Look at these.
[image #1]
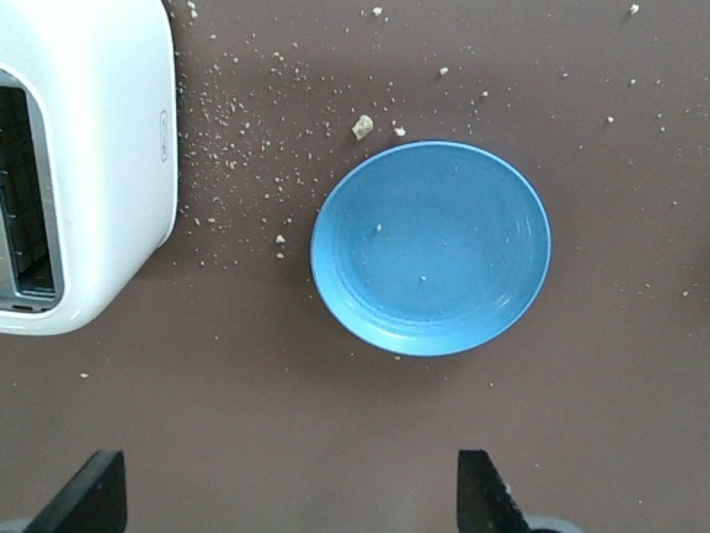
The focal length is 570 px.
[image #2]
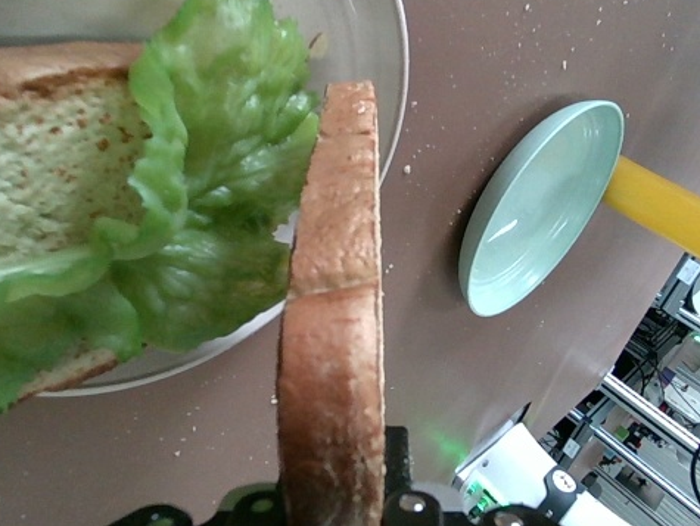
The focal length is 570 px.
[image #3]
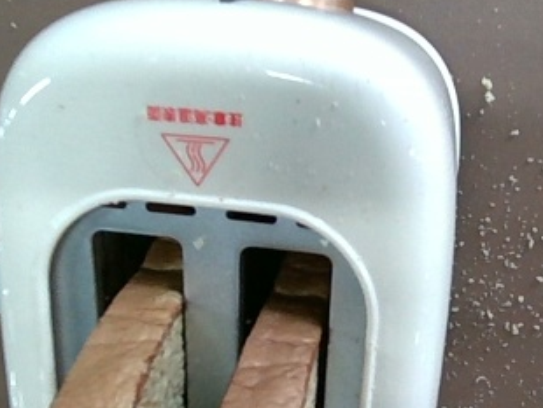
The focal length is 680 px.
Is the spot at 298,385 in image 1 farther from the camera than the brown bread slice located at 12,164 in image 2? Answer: yes
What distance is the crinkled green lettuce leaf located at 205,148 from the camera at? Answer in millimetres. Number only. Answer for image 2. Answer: 182
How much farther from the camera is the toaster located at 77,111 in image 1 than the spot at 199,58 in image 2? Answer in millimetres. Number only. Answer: 128
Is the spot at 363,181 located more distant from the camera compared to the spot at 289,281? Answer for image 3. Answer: no
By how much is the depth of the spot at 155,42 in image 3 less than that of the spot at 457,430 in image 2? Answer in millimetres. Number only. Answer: 586
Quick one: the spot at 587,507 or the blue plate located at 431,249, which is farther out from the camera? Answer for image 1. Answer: spot at 587,507
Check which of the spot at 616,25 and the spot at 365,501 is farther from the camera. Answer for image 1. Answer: spot at 365,501
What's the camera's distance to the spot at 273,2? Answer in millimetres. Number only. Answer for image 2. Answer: 211
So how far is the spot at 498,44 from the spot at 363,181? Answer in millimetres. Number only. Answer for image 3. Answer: 169
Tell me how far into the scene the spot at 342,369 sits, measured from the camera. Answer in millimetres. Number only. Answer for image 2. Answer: 92
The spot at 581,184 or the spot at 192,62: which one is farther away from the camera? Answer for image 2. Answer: spot at 581,184
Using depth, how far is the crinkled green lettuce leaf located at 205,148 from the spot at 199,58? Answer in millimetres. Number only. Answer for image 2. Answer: 29
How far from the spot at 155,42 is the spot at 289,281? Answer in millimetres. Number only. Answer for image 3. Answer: 74
